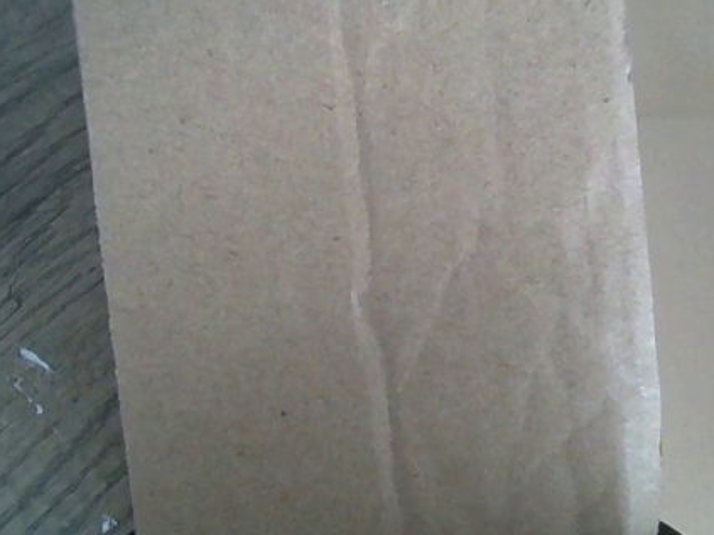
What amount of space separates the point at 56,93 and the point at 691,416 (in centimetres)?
31.5

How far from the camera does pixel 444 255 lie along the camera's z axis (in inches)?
2.85

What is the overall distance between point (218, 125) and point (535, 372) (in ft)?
0.143

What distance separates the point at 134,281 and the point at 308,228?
0.019 metres

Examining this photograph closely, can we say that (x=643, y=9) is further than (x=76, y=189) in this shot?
Yes

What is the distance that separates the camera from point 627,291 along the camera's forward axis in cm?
7.2

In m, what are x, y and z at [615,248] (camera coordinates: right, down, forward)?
(0.029, -0.002, 0.072)

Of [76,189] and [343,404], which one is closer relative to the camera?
[343,404]

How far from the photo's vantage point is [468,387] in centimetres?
7.2

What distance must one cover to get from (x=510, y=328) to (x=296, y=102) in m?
0.034

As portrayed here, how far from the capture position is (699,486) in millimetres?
309

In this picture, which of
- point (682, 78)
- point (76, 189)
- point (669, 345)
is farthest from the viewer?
point (682, 78)

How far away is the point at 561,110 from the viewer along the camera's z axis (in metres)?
0.074

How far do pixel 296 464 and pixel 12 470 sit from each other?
199 millimetres

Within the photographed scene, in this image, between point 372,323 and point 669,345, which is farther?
point 669,345

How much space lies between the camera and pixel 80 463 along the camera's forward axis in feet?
0.772

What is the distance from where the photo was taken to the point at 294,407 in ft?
0.234

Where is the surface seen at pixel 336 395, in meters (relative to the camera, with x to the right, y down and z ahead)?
(-0.002, 0.014, 0.072)

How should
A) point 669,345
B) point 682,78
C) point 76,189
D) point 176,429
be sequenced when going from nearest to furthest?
point 176,429 → point 76,189 → point 669,345 → point 682,78

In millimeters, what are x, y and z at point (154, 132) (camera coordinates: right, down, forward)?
(-21, -14, 73)

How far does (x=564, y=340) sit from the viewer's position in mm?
72

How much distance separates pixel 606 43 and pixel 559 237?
0.022m

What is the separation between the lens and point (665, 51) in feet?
1.132
